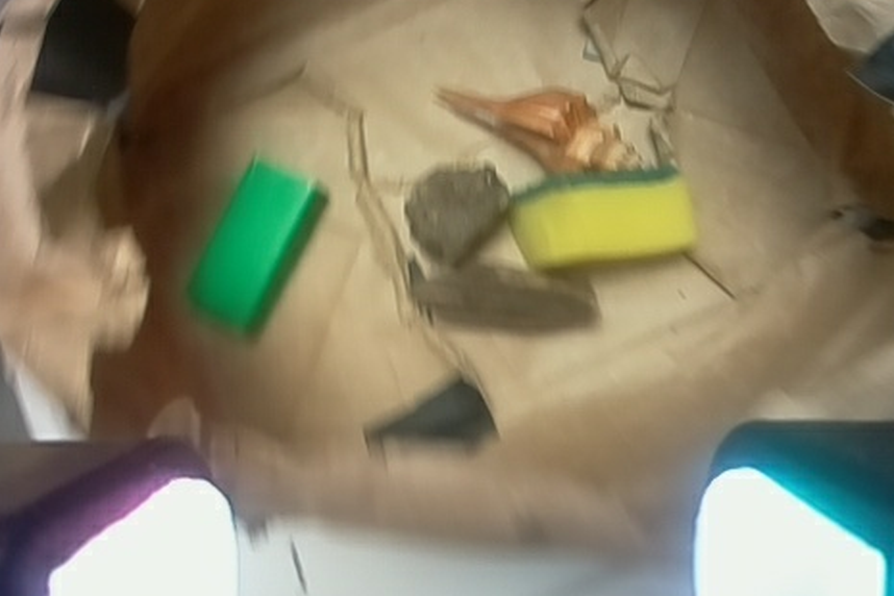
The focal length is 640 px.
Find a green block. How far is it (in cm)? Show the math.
Location: (252, 252)
Endpoints: (217, 319), (292, 174)
Span in the image = sqrt((292 - 217)^2 + (319 - 174)^2) = 163 px
Physical span: about 6.0 cm
Depth = focal length * physical span / span in the image = 640 * 6.0 / 163 = 23.6 cm
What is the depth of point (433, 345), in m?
0.24
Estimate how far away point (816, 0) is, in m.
0.15
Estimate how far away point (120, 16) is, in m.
0.18
